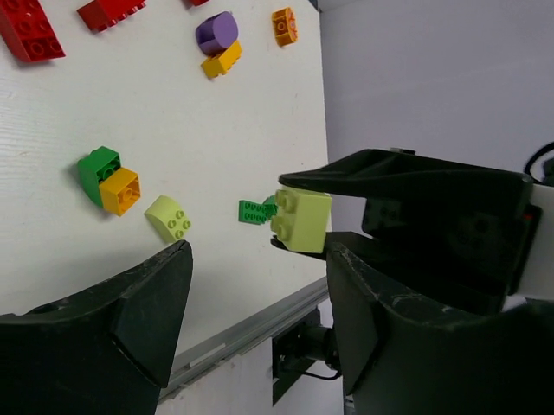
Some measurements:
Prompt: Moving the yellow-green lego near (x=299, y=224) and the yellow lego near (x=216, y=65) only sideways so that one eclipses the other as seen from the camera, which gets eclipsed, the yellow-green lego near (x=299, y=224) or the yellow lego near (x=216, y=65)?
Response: the yellow lego

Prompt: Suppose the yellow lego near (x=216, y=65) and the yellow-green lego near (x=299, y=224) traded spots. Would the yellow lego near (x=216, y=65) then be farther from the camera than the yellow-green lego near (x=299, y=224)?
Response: no

